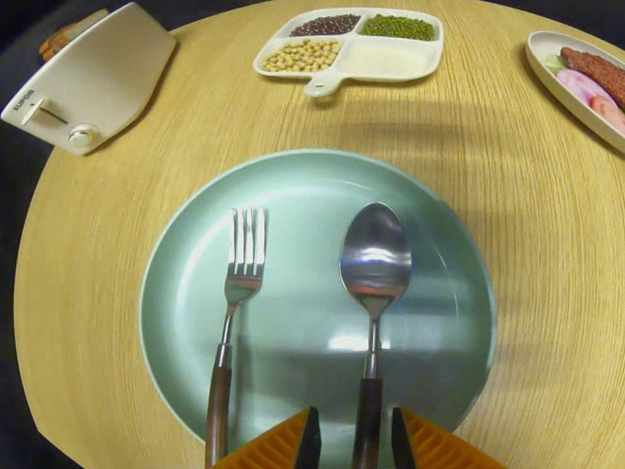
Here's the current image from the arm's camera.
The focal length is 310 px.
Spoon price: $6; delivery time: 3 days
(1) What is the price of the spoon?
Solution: $6
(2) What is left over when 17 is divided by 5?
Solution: When 17 is divided by 5, the remainder is 2.
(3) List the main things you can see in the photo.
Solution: Fork, spoon, plates, divided tray of beans, toaster, table, gripper fingers
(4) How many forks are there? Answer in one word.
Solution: One
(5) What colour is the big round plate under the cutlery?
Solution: The big round plate is pale green.
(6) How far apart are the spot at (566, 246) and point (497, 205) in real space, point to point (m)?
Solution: That's roughly 0.06 m.
